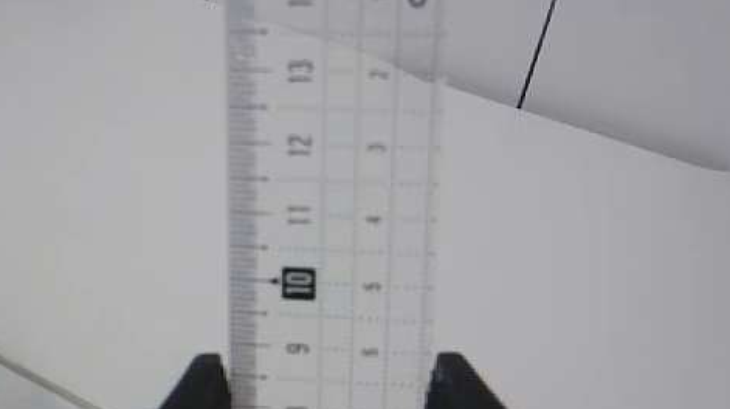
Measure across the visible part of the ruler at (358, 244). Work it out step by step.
Real size: about 2.9 cm
Opposite edges: (230, 244), (431, 244)
Size in the image = 431 - 230 = 201 px
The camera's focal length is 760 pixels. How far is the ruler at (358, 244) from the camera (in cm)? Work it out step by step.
Depth = focal length * real size / size in the image = 760 * 2.9 / 201 = 11.0 cm
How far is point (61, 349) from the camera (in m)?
0.387
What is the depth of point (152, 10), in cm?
87.9
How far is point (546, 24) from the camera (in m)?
0.779
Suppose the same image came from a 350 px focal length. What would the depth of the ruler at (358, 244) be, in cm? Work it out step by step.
Depth = focal length * real size / size in the image = 350 * 2.9 / 201 = 5.0 cm
